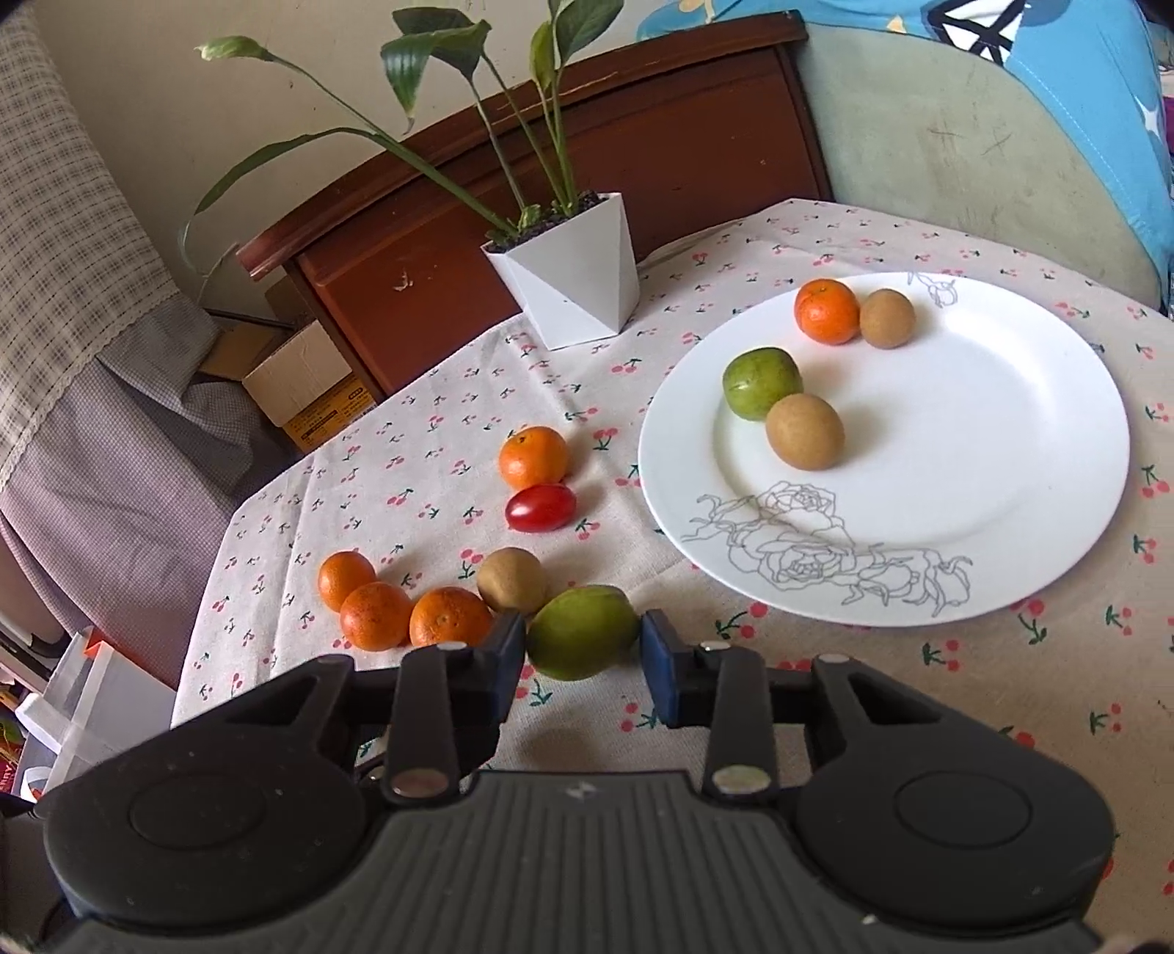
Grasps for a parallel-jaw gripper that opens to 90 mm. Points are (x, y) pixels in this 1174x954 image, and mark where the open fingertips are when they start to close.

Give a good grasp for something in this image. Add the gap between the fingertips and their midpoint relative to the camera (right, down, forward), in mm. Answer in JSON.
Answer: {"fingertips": [[759, 429], [876, 459]], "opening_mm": 52, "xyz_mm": [88, -19, 190]}

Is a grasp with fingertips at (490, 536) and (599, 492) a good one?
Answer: Yes

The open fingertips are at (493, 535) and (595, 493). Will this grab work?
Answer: Yes

